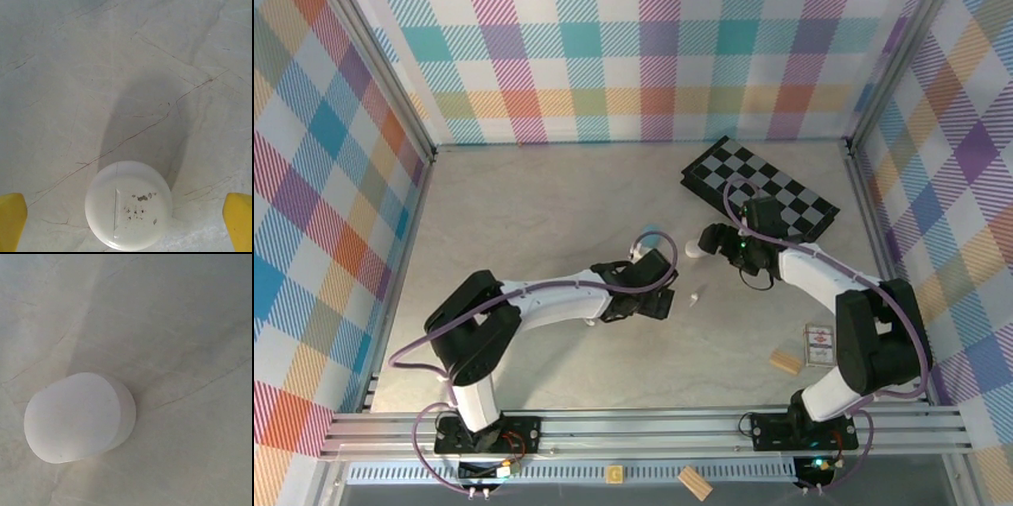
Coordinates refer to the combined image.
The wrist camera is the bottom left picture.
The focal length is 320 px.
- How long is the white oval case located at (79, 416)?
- approximately 6.0 cm
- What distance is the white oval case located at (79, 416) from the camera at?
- approximately 14.9 cm
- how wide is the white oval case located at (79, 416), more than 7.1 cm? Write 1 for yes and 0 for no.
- 0
